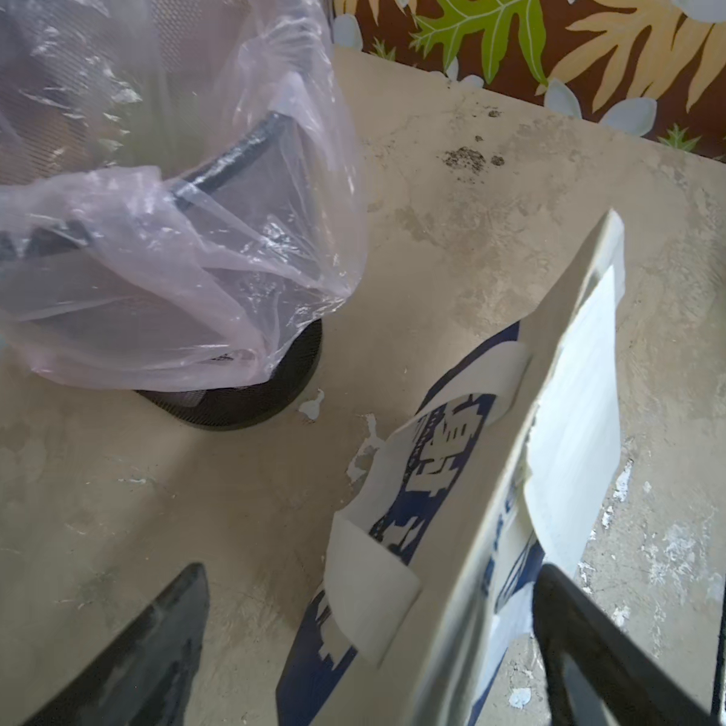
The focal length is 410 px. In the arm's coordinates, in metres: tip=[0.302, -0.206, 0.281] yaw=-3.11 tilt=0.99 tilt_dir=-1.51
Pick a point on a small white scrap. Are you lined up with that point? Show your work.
Small white scrap: pixel (310, 406)
Where the gripper would land, going straight down: (382, 602)
Gap right in the image ~ -0.069 m
Gap up in the image ~ 0.158 m
Image right, in the arm's axes = (cos(yaw), sin(yaw)) = (cos(-3.11), sin(-3.11)) = (-1.000, -0.032)
Image up, in the arm's axes = (-sin(yaw), cos(yaw)) = (0.032, -1.000)
Move = gap right * image right + gap up * image up = -0.069 * (-1.000, -0.032) + 0.158 * (0.032, -1.000) = (0.074, -0.156) m
New position = tip + move = (0.302, -0.206) + (0.074, -0.156) = (0.376, -0.362) m
Distance to move = sqrt(0.074**2 + (-0.156)**2) = 0.173 m
Lined up (within 0.02 m)? 0.173 >= 0.02, so no
